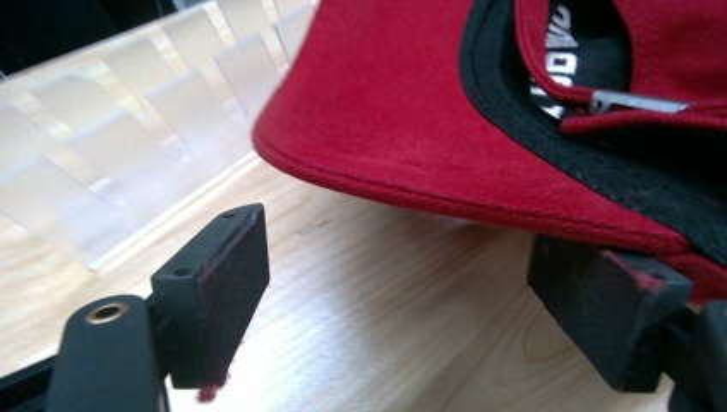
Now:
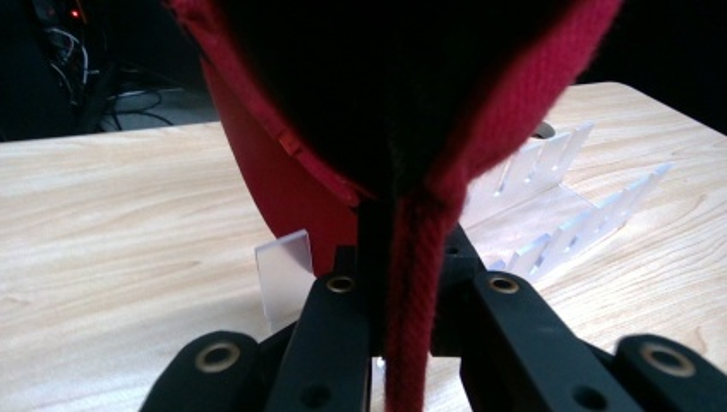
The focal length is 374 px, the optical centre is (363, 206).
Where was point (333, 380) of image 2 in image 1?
on the gripper
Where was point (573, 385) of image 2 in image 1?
on the gripper
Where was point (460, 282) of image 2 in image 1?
on the gripper
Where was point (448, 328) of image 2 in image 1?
on the gripper
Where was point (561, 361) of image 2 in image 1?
on the gripper
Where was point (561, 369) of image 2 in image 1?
on the gripper
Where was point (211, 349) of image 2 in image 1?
on the gripper
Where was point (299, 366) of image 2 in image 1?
on the gripper
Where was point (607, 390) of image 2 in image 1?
on the gripper
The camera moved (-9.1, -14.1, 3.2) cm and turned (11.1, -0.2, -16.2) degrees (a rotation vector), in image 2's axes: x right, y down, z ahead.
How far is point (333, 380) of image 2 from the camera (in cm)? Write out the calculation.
Match in image 1: it moves with the camera, so can't triangulate
Depth by eye: about 5.2 cm
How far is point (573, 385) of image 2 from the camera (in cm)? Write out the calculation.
Match in image 1: it moves with the camera, so can't triangulate
Depth by eye: about 5.0 cm
